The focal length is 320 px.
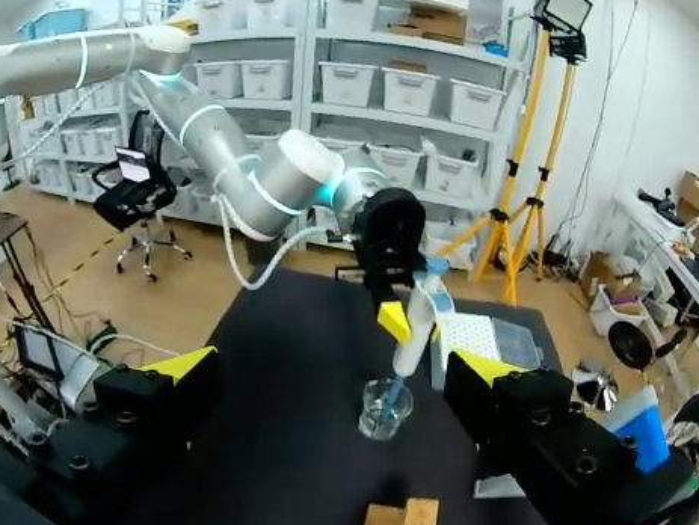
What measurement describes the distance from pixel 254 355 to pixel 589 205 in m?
2.621

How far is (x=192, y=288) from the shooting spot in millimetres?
1685

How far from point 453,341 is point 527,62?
1478 mm

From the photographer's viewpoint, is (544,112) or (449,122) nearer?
(449,122)

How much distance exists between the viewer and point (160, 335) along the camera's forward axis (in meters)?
1.384

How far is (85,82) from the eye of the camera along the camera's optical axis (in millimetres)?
316

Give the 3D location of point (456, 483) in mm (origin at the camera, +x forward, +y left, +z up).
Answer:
(355, -155, -317)

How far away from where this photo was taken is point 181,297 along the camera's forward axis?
1.616 m

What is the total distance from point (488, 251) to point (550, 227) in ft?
2.897

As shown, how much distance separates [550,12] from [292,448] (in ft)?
5.729

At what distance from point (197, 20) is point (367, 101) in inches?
46.86

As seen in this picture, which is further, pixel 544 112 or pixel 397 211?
pixel 544 112

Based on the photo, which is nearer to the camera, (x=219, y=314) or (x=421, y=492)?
(x=421, y=492)

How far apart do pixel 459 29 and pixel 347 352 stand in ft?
5.738

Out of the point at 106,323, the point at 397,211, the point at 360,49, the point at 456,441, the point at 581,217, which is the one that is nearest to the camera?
the point at 397,211

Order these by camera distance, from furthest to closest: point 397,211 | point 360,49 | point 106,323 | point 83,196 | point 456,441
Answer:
point 83,196 → point 360,49 → point 106,323 → point 456,441 → point 397,211

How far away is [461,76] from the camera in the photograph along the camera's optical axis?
1.673m

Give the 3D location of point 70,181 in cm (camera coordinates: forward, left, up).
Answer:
(220.3, 280.0, 75.6)

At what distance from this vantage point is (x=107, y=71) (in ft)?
1.118

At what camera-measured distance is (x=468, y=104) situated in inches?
55.38

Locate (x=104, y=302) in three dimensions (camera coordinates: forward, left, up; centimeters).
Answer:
(146.7, 143.3, -26.5)

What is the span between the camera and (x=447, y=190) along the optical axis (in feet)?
5.643

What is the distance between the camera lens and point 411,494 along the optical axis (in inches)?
13.58
